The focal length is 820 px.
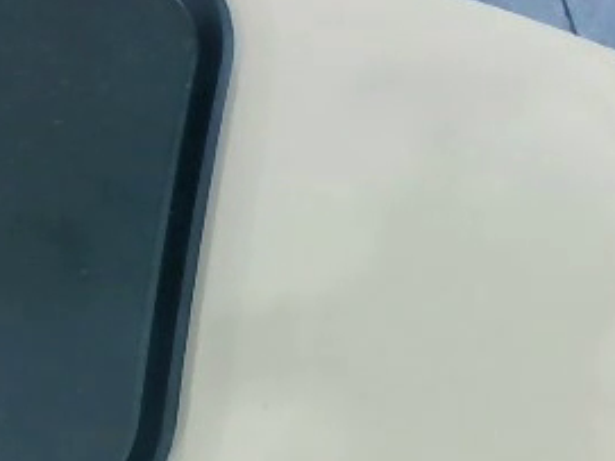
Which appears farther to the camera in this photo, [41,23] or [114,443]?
[41,23]

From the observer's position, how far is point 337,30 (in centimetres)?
37.1

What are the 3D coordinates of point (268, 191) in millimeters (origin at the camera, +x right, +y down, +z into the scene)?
(-16, -16, 345)

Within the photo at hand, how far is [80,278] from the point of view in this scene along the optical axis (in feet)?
1.042

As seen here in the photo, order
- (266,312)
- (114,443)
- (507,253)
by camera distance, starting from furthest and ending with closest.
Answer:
(507,253) > (266,312) > (114,443)

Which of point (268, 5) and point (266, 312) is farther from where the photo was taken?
point (268, 5)

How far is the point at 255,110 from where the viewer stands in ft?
1.159

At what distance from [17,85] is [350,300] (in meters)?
0.170

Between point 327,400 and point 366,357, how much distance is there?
24 mm

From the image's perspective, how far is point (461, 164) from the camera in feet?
1.204

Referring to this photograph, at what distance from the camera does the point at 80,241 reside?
321 millimetres

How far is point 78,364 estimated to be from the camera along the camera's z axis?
30.9 cm

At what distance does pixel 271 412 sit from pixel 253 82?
142mm

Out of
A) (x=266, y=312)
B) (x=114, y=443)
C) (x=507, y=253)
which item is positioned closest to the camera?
(x=114, y=443)

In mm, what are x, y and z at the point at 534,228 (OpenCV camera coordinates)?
(103, -3, 367)

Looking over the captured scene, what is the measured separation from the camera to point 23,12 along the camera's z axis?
1.118 ft

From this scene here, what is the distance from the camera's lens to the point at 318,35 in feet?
1.209

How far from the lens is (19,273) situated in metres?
0.313

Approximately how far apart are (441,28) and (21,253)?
0.216m

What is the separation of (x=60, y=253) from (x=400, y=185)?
0.483 ft

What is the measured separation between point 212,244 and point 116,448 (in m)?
0.091

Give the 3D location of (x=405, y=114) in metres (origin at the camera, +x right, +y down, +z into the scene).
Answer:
(0.043, -0.053, 0.367)

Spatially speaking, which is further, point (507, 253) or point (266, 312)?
point (507, 253)
